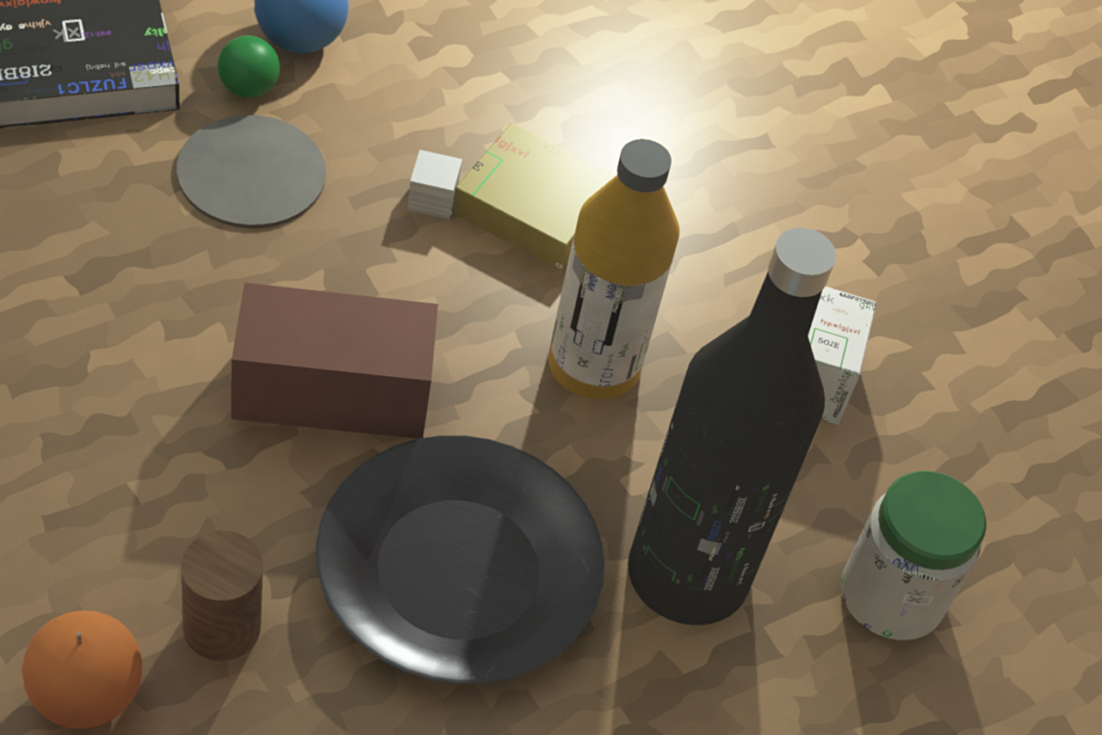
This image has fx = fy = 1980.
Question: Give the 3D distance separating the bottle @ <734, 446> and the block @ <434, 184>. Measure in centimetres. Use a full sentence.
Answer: The vector from the bottle @ <734, 446> to the block @ <434, 184> has a length of 37 centimetres.

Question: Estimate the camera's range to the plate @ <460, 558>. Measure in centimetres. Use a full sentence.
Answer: From the viewpoint of this photo, the plate @ <460, 558> is 118 centimetres away.

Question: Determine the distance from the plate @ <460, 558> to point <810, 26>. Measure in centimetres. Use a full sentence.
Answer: Between the plate @ <460, 558> and point <810, 26>, the distance is 56 centimetres.

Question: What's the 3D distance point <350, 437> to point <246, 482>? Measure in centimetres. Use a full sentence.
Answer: The vector from point <350, 437> to point <246, 482> has a length of 7 centimetres.

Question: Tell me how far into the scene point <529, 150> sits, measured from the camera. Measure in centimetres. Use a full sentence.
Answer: Measured from the camera, point <529, 150> is 135 centimetres away.

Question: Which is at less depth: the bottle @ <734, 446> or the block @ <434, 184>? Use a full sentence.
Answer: Comparing how far the bottle @ <734, 446> and the block @ <434, 184> are from the camera, the nearer is the bottle.

